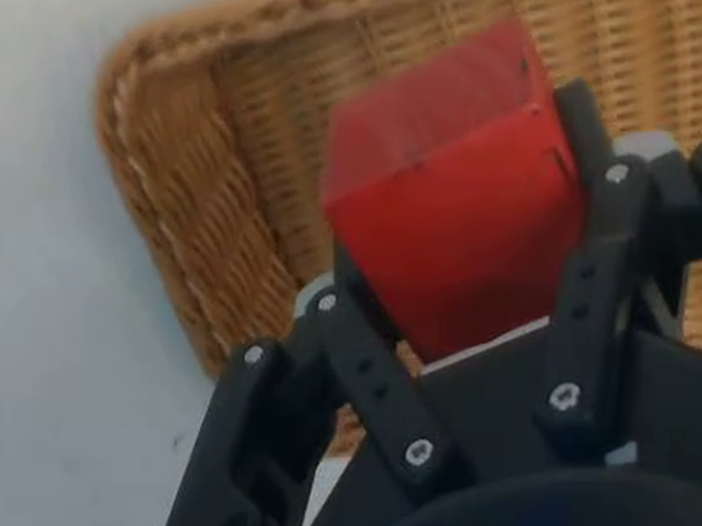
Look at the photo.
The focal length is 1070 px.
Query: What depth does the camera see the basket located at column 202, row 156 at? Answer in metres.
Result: 0.388 m
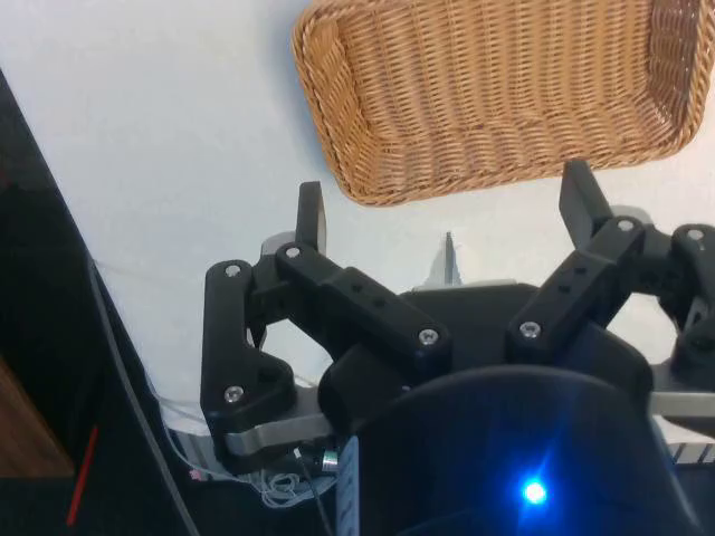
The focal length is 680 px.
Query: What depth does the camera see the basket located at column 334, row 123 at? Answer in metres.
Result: 0.545 m
